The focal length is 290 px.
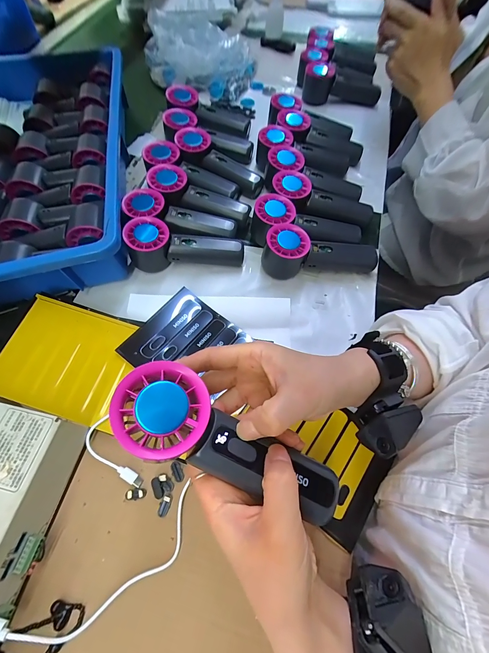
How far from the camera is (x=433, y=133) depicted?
471 mm

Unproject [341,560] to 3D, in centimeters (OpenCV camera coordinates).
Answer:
(8.8, 21.1, 26.5)

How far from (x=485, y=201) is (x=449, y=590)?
45.0 centimetres

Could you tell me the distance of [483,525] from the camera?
185mm

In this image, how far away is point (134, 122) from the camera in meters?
0.61

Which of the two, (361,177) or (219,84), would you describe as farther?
(219,84)

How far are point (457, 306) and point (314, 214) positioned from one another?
0.704 ft

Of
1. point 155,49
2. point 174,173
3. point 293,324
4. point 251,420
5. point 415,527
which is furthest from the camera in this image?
point 155,49

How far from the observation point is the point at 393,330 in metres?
0.30

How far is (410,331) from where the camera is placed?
28.4 centimetres

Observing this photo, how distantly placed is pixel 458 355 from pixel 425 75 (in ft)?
1.64

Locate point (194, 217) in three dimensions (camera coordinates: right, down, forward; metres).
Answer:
(-0.072, -0.157, 0.422)

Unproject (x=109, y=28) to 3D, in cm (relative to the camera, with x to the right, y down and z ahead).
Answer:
(-36.5, -80.8, 79.2)

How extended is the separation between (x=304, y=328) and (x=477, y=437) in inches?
8.12

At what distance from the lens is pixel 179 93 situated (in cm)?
54.0

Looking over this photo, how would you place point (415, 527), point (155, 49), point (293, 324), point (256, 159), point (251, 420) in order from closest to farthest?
point (251, 420) → point (415, 527) → point (293, 324) → point (256, 159) → point (155, 49)

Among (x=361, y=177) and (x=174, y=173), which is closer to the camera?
(x=174, y=173)

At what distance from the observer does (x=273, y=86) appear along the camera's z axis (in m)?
0.61

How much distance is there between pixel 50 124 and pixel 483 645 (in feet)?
2.61

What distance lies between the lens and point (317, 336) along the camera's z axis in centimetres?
37.4

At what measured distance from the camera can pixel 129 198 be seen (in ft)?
1.33

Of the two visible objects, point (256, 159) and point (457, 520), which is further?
point (256, 159)

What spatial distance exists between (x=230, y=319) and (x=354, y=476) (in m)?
0.22
